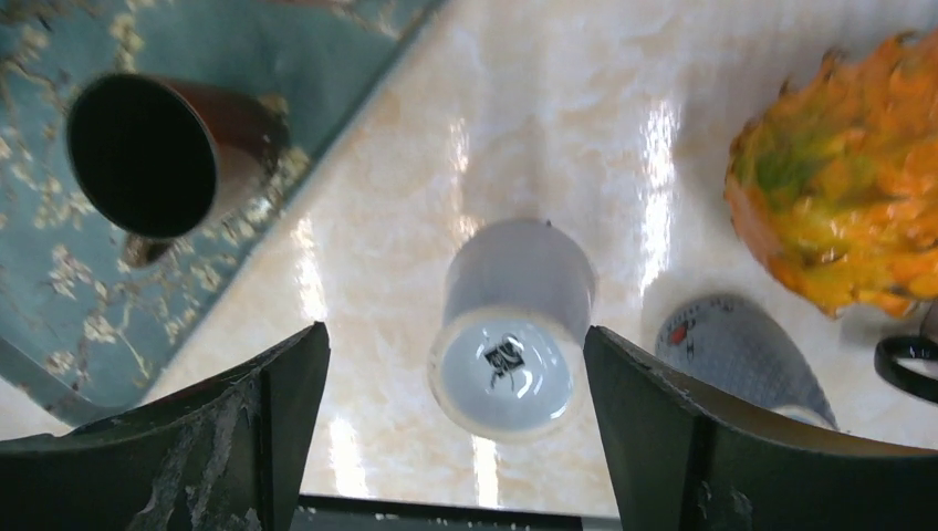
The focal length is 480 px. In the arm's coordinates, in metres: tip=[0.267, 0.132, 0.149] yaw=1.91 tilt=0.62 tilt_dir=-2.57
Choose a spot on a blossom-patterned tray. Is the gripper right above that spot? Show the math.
Blossom-patterned tray: pixel (98, 318)
Spot straight below the gripper: (487, 266)
Offset right in the picture ≈ -0.279 m
Offset up in the picture ≈ -0.064 m
Picture right, in the arm's axes = (cos(yaw), sin(yaw)) = (cos(1.91), sin(1.91)) = (-0.333, 0.943)
Picture up, in the arm's axes = (-sin(yaw), cos(yaw)) = (-0.943, -0.333)
Move = offset right × picture right + offset up × picture up = -0.279 × (-0.333, 0.943) + (-0.064) × (-0.943, -0.333) = (0.153, -0.242) m
Goal = tip + move = (0.267, 0.132) + (0.153, -0.242) = (0.420, -0.110) m
Length of the move = √(0.153² + (-0.242)²) = 0.286 m
Lined up (within 0.02 m)? 0.286 ≥ 0.02, so no
